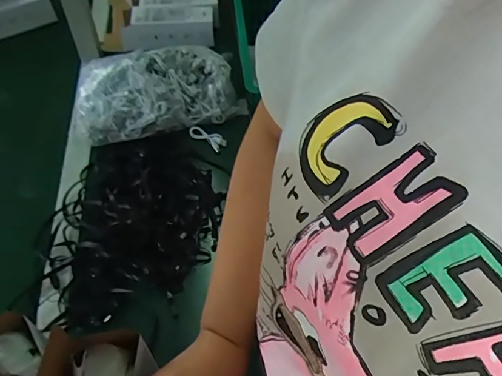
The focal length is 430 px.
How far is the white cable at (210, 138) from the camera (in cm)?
79.2
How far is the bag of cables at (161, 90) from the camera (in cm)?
80.6
